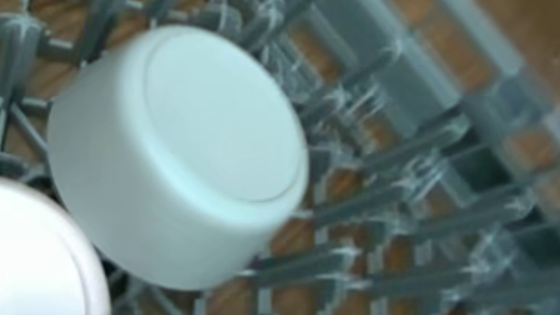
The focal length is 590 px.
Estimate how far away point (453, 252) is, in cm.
35.1
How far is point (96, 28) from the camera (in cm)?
29.4
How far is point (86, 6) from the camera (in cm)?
33.7
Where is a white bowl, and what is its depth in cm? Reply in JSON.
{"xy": [173, 129], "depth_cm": 21.2}
